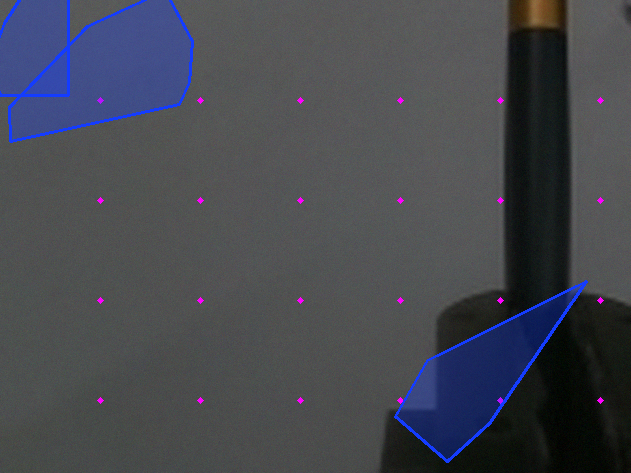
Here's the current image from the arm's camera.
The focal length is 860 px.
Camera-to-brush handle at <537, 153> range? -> 92 mm.
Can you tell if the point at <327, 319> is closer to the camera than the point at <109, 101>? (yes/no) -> Yes.
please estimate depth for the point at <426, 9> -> 235 mm.
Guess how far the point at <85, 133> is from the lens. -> 206 mm.
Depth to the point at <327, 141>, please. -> 209 mm.
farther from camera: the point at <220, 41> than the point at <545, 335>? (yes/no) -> Yes.
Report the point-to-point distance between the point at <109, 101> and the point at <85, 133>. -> 10 mm.
